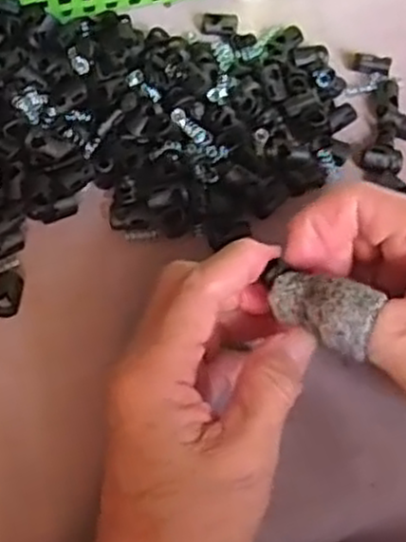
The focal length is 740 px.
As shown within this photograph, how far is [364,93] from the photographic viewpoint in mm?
402

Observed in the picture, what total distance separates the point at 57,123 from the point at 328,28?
17.7 centimetres

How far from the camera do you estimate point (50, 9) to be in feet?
1.25

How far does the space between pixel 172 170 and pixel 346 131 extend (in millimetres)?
109

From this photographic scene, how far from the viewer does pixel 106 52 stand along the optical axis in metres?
0.37

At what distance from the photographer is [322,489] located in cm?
34.3

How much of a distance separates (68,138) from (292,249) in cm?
12.6

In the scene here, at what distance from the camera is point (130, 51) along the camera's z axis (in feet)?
1.23

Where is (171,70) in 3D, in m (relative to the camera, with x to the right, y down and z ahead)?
(-0.016, -0.103, 0.374)

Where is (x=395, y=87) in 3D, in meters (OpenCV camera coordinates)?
(0.103, -0.098, 0.398)

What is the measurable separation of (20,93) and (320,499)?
22.9 cm

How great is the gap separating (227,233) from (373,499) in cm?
13.1

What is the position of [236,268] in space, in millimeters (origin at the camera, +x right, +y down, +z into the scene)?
(13, -2, 287)

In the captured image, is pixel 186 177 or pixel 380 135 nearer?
pixel 186 177

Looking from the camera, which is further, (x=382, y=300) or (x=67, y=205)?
(x=67, y=205)

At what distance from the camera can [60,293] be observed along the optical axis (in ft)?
1.15

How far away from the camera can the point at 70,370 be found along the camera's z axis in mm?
341

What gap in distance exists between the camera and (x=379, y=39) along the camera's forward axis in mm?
424

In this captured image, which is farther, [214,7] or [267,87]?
[214,7]

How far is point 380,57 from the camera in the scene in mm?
415

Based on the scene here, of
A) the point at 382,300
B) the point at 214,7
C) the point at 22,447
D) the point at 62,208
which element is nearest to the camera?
the point at 382,300

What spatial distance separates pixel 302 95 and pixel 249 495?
0.674 feet

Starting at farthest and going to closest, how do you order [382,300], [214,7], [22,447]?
[214,7]
[22,447]
[382,300]
